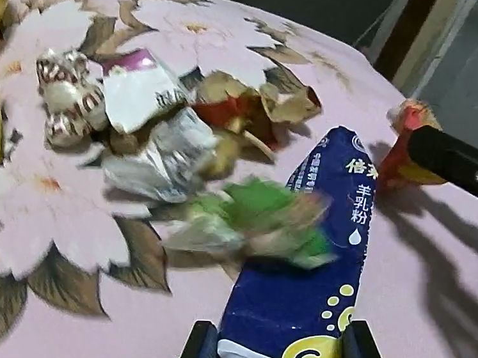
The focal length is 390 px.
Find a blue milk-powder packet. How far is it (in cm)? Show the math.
Location: (286, 316)
Endpoints: (244, 267), (356, 290)
Size in pixels = sqrt((356 - 244)^2 + (290 - 267)^2) = 114 px
True size: about 3.8 cm
Depth = focal length * true size / size in pixels = 390 * 3.8 / 114 = 13.0 cm
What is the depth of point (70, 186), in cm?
15.2
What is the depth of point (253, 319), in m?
0.120
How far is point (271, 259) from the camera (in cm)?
13.2
